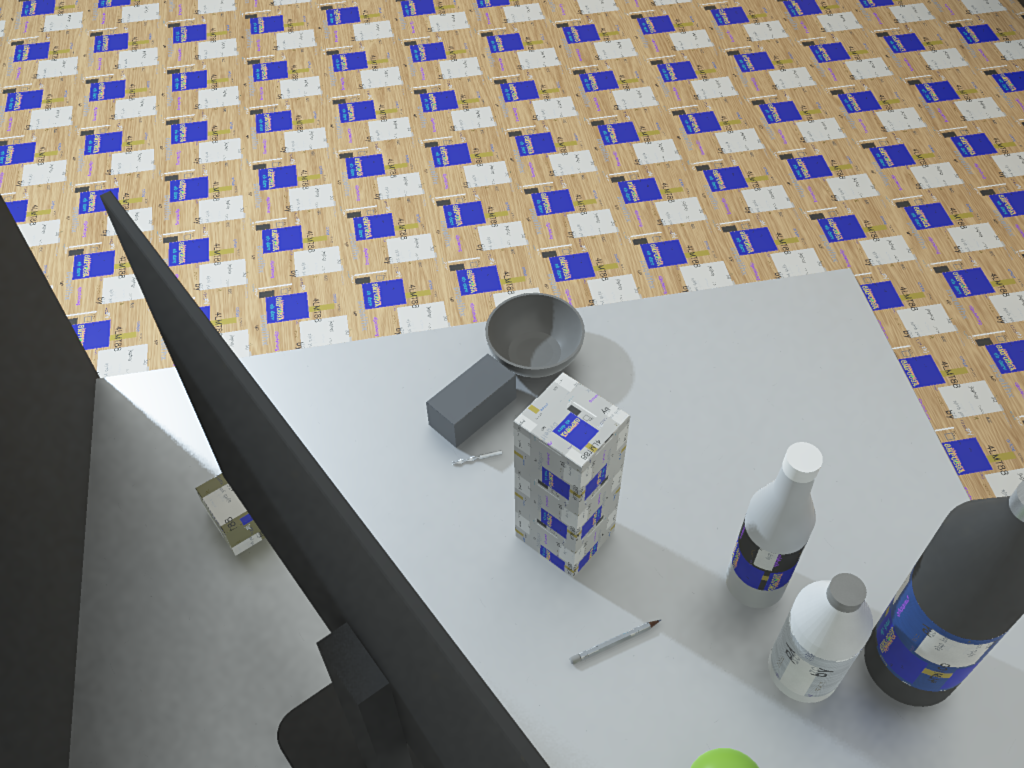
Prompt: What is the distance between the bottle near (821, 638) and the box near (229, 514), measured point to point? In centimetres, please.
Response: 58.0

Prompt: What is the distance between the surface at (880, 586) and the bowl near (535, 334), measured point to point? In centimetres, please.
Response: 47.5

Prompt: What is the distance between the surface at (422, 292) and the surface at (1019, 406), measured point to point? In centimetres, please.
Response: 125.9

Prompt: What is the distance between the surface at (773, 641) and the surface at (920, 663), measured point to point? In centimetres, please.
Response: 14.6

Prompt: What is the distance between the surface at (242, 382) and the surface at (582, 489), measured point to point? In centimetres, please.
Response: 40.7

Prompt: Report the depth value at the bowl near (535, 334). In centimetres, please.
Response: 124.4

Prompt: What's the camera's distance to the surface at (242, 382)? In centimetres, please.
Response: 59.0

